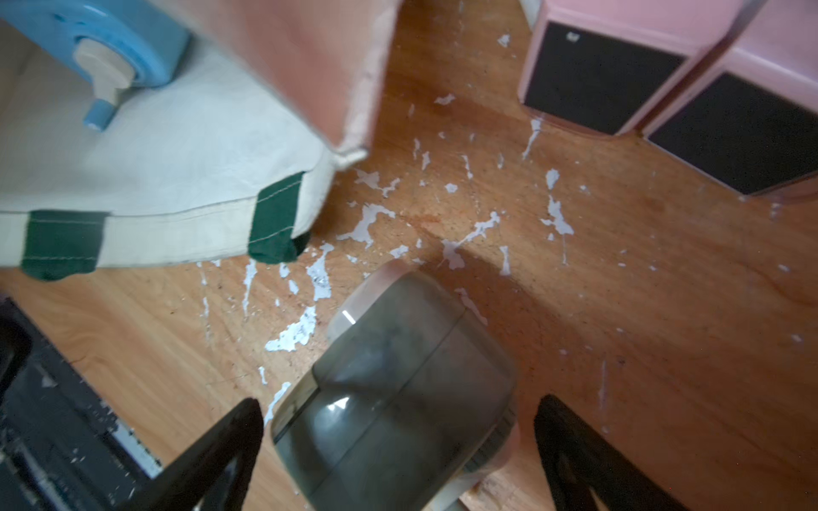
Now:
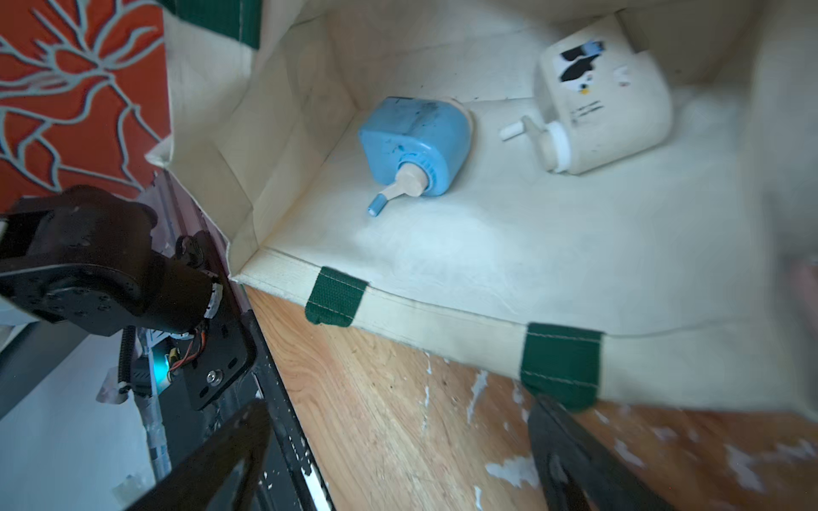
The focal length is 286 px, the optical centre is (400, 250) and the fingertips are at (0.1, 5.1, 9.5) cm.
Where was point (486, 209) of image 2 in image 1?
[220, 82]
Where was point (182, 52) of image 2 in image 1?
out of view
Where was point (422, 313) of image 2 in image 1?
[175, 224]
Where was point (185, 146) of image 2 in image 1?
out of view
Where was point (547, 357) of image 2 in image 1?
[266, 218]
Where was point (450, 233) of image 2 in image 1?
[189, 122]
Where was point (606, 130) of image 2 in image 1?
out of view
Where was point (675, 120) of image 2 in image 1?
out of view
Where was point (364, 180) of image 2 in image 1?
[79, 88]
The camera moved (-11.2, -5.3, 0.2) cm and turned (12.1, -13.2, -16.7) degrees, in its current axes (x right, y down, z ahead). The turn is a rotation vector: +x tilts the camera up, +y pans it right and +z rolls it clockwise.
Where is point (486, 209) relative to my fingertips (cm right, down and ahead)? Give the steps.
Same point in image 1: (220, 82)
Lens distortion: small
Without the rotation = (220, 82) rotated by (-12.1, 13.2, 16.7) degrees = (350, 138)
Shift in x = 350 - 486 = -136 px
Pixels from centre = 350 - 400 = -50 px
Depth = (focal length * move right - pixels from centre * move ahead) / shift = (286 * (-11.2) - (-50) * 0.2) / (-136) = (-3203.2 - (-10)) / (-136) = -3193.2 / (-136) = 23.5 cm
Right of the camera ~ 7.1 cm
Down from the camera ~ -3.1 cm
From the fingertips = (right, down, depth) - fingertips = (7.1, -3.1, 23.5) - (0.1, 5.1, 9.5) = (7.0, -8.2, 14.0) cm
Is that point where the fingertips would close? no
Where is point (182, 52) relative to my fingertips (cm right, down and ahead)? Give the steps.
Same point in image 1: out of view, so can't triangulate
Depth ~ 12.3 cm
Right of the camera ~ -9.4 cm
Down from the camera ~ -7.9 cm
From the fingertips = (right, down, depth) - fingertips = (-9.4, -7.9, 12.3) - (0.1, 5.1, 9.5) = (-9.5, -13.0, 2.8) cm
Is that point where the fingertips would close? no
